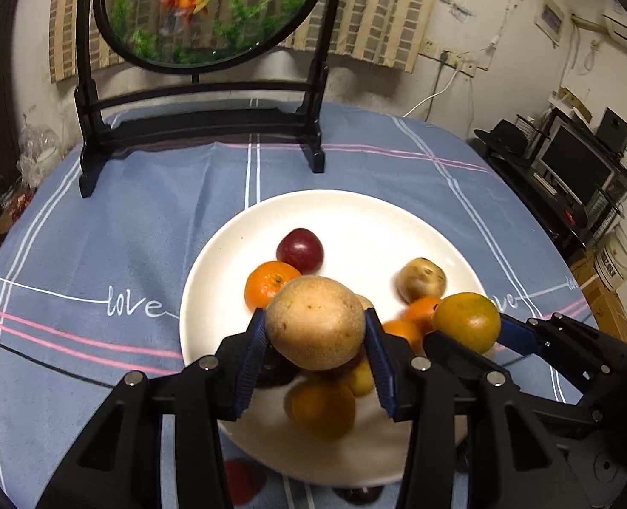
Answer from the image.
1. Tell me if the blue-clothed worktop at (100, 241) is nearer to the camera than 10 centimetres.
No
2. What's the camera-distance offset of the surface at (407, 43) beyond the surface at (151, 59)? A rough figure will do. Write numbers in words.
Forty-three centimetres
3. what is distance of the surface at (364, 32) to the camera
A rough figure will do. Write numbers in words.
Sixty centimetres
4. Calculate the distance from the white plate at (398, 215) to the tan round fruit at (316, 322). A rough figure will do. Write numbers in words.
Nineteen centimetres
